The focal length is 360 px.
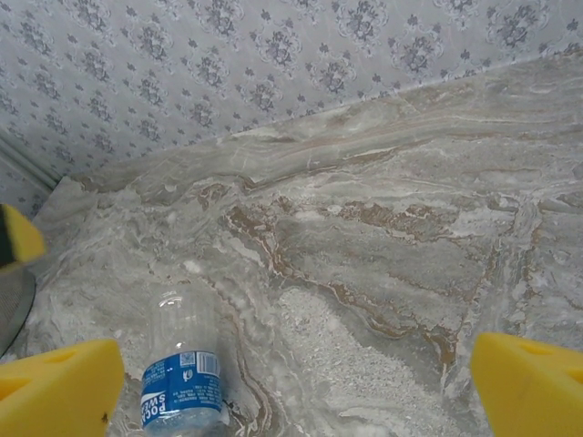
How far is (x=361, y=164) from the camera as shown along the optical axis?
43.3cm

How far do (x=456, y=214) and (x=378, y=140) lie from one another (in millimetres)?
150

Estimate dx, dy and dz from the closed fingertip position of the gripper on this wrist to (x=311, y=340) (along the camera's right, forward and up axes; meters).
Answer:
(0.016, 0.227, -0.075)

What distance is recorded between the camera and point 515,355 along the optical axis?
0.08 meters

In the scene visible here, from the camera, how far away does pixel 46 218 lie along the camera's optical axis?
664mm

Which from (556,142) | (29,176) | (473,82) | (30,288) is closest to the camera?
(556,142)

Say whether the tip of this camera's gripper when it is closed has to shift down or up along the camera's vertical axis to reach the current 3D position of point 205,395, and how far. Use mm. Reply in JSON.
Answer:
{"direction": "down", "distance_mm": 104}

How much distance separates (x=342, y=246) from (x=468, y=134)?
0.634ft

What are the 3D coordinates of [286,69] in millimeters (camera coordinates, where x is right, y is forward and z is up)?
(-9, 513, 216)

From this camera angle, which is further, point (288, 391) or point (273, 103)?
point (273, 103)

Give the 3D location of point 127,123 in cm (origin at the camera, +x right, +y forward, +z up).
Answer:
(-29.7, 63.5, 17.2)

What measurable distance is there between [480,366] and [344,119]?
0.45 metres

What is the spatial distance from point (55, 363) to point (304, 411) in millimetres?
252

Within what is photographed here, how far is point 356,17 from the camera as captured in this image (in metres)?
0.45

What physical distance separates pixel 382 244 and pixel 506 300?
11.6cm

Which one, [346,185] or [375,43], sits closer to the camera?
[346,185]

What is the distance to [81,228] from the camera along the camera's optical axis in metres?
0.59

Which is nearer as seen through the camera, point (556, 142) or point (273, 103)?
point (556, 142)

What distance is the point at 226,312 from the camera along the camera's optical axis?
375mm

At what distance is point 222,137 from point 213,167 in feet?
0.23

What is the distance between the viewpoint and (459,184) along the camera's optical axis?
361 millimetres

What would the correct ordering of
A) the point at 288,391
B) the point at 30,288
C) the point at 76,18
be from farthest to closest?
1. the point at 30,288
2. the point at 76,18
3. the point at 288,391

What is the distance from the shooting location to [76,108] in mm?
624

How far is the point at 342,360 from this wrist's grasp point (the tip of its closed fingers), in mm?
226

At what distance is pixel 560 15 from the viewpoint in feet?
1.35

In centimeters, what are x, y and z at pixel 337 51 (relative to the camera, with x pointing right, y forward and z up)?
(6.1, 48.2, 22.8)

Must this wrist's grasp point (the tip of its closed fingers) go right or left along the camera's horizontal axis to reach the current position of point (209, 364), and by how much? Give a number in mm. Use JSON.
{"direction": "left", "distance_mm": 70}
